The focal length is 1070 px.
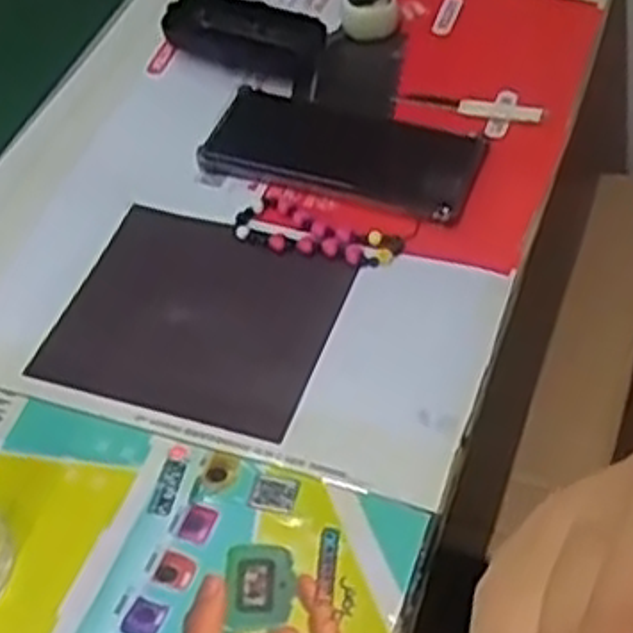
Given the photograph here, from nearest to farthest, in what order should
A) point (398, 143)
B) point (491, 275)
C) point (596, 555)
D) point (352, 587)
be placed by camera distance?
1. point (596, 555)
2. point (352, 587)
3. point (491, 275)
4. point (398, 143)

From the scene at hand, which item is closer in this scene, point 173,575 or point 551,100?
point 173,575

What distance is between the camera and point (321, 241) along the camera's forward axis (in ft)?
2.041

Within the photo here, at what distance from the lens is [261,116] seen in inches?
27.78

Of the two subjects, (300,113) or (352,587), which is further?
(300,113)

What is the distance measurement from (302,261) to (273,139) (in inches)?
4.60

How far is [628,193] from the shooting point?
31.66 inches

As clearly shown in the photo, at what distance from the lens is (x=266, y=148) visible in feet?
2.267

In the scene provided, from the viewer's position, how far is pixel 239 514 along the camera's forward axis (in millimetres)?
506

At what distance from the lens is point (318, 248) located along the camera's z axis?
0.621m

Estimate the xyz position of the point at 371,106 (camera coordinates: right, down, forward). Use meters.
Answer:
(0.035, -0.134, 0.697)

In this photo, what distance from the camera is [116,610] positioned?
1.560 feet

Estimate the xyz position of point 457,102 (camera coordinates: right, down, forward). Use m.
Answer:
(0.091, -0.138, 0.706)

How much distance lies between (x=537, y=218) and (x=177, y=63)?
0.277 m

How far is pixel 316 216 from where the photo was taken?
0.637 m

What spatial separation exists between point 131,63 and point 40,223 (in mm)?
149

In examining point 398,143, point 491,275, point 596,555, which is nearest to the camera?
point 596,555

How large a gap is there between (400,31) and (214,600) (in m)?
0.432

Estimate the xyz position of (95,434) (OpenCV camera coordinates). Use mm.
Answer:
(-113, 60, 541)

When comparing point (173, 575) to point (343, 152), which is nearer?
point (173, 575)

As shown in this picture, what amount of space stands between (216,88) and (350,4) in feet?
0.371

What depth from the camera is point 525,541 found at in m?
0.202

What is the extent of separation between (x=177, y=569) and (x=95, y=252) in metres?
0.228
